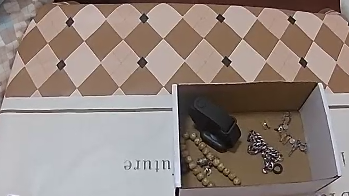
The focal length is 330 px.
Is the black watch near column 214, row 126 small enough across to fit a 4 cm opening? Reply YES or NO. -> NO
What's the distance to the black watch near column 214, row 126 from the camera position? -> 37.3 cm
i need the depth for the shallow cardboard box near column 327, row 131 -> 34.2 cm
